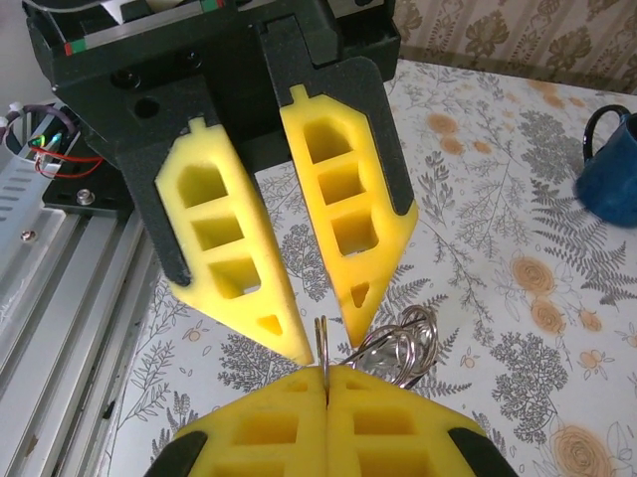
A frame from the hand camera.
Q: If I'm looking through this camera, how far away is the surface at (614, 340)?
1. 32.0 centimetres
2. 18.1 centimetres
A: 1
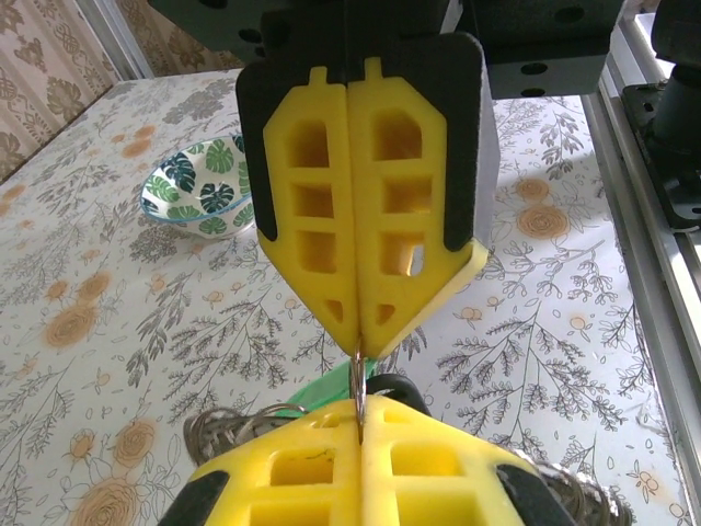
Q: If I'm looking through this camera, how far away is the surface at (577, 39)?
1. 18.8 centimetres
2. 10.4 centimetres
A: 2
